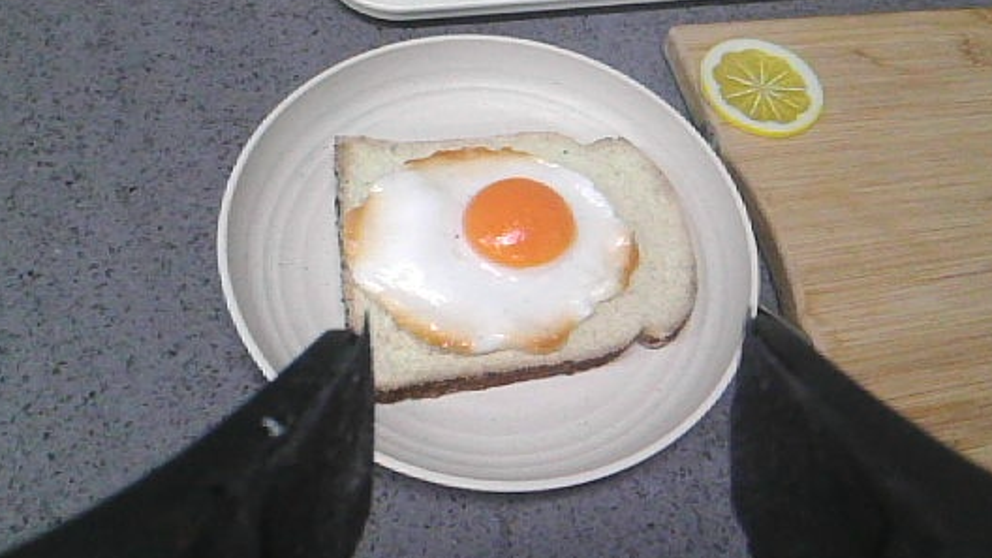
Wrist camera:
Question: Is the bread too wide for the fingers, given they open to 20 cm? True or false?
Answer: false

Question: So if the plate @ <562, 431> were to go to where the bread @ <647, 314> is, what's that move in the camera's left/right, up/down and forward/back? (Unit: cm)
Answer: right 3.1 cm / up 3.7 cm / forward 2.0 cm

